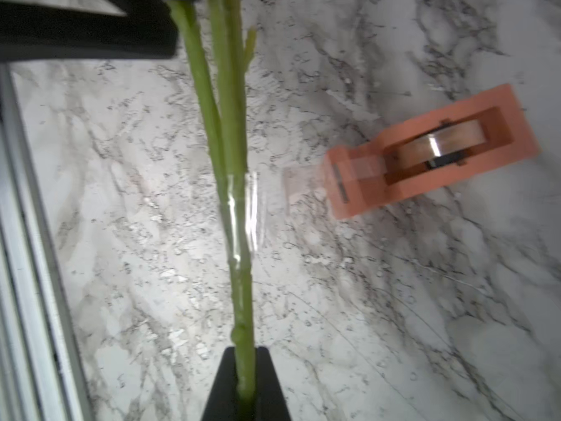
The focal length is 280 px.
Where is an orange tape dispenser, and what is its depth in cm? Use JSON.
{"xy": [367, 190], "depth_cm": 18.1}
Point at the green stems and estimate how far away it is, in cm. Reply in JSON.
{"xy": [240, 302], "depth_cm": 8.8}
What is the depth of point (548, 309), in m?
0.20
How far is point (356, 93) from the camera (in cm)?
23.9
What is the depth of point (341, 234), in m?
0.23
